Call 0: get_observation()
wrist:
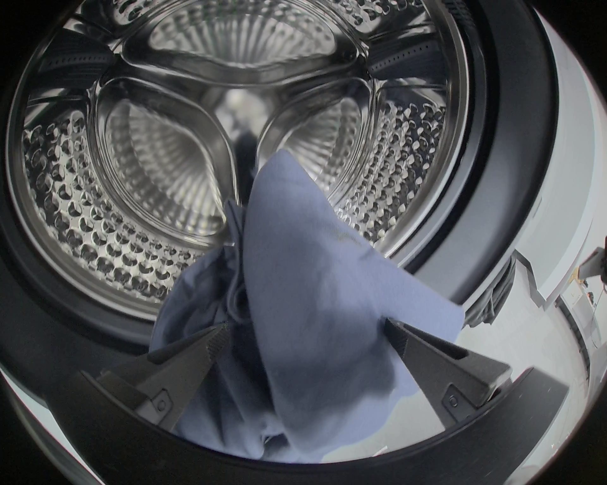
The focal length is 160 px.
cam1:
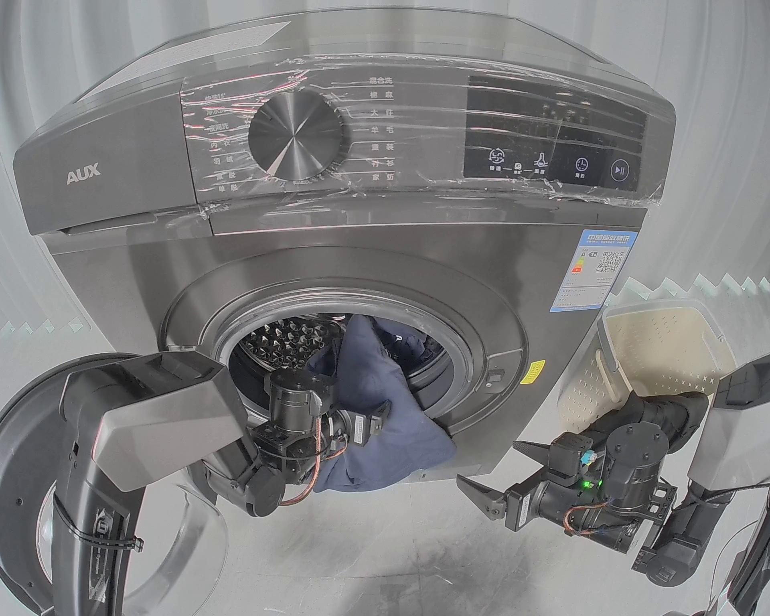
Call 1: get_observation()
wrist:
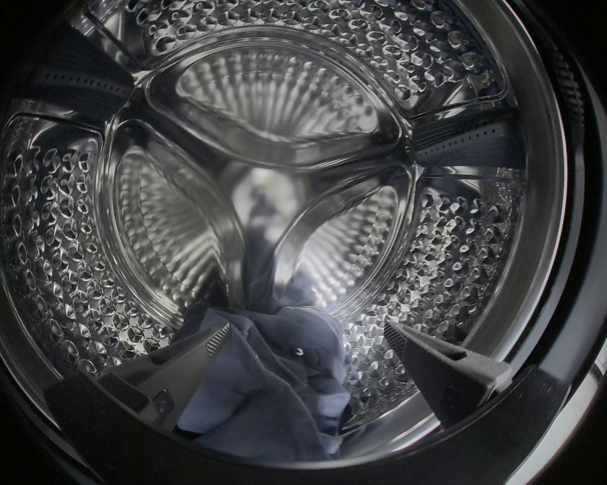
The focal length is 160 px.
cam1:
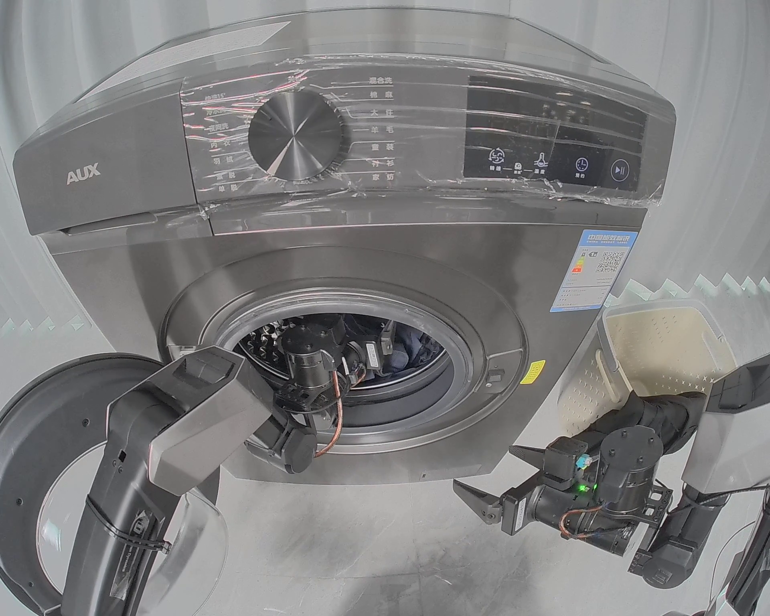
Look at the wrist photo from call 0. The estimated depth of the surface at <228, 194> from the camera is 25.6 centimeters.
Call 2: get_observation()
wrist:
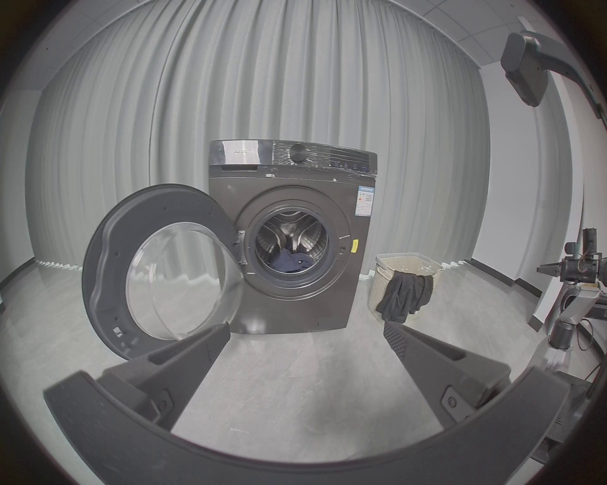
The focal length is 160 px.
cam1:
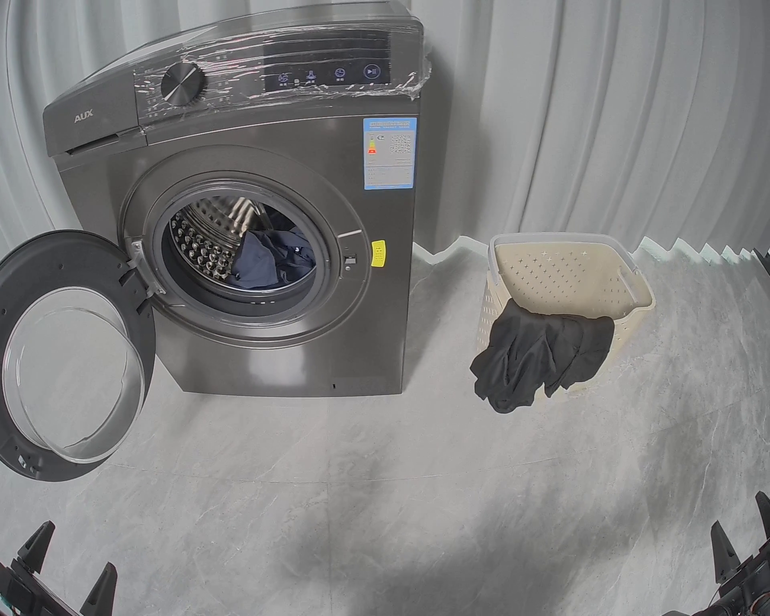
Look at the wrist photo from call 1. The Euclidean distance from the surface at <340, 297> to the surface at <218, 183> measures 25.8 centimeters.
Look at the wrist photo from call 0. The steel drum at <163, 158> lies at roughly 18.7 centimeters from the camera.
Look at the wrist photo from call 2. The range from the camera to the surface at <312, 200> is 56.8 centimeters.
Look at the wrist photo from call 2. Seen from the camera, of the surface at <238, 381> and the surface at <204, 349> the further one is the surface at <238, 381>.
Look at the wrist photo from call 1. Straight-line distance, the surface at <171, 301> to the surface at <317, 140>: 31.3 centimeters.
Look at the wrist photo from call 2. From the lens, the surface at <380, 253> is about 134.9 centimeters away.
